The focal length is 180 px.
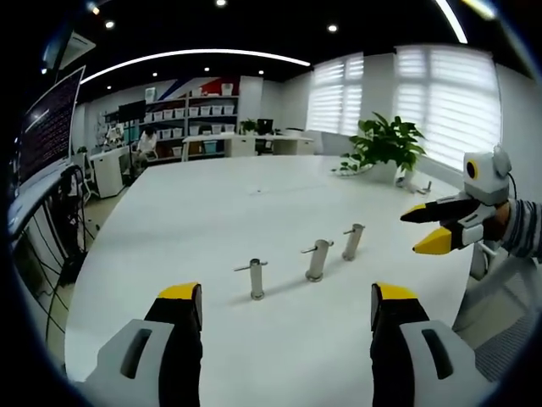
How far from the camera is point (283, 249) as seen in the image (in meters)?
0.32

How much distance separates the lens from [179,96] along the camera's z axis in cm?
366.0

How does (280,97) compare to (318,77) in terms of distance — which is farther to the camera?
(280,97)

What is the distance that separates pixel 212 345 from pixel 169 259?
172 millimetres

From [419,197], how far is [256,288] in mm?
845

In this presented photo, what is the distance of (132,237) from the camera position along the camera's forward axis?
0.28 metres

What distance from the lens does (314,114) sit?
12.489ft

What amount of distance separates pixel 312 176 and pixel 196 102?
4797mm

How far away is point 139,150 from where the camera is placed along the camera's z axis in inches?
101.24

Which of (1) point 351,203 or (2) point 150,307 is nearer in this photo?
(2) point 150,307

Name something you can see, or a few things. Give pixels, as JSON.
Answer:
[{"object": "striped sleeve", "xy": [520, 228]}]

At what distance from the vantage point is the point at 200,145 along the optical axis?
417.6 centimetres

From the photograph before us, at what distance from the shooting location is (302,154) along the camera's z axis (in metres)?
3.19

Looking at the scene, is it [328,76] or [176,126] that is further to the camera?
[176,126]

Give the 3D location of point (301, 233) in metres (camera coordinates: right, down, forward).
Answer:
(0.038, 0.053, 0.365)

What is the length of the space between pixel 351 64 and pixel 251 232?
3.92 metres

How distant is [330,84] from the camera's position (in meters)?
3.19

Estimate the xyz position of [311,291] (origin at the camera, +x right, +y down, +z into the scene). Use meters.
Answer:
(0.040, 0.118, 0.232)
